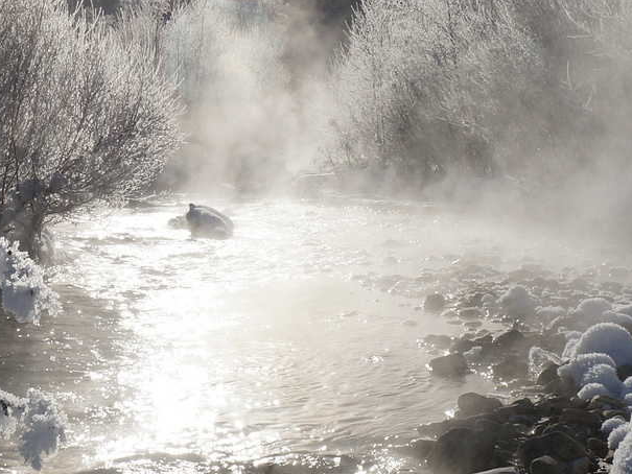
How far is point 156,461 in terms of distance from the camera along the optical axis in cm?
496

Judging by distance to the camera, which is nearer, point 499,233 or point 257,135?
point 499,233

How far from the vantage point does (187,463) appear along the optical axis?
495 cm

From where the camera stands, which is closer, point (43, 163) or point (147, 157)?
point (43, 163)

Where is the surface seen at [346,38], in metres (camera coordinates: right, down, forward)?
(1.22, -8.46, 31.78)

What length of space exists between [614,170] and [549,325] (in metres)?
7.73

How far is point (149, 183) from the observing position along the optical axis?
1295cm

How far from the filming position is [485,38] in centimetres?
1493

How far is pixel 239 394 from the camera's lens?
6170mm

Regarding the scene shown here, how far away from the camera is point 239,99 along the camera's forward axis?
91.4 feet

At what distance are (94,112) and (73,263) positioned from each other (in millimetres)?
2164

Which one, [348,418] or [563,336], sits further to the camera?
[563,336]

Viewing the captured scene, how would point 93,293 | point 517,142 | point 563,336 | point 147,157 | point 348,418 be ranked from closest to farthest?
1. point 348,418
2. point 563,336
3. point 93,293
4. point 147,157
5. point 517,142

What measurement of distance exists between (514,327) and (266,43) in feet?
78.1

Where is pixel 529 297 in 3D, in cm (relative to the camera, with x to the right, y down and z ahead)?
(223, 57, 861)

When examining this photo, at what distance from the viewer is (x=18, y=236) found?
10330mm

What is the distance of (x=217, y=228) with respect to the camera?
44.8 ft

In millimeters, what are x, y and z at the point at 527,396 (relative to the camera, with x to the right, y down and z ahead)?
(1520, 1113, 6051)

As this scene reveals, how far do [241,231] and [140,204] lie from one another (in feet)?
13.9

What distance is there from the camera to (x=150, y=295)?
9.24 metres

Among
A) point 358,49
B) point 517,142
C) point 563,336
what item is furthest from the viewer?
point 358,49

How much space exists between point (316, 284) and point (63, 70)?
174 inches

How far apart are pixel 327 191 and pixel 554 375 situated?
563 inches
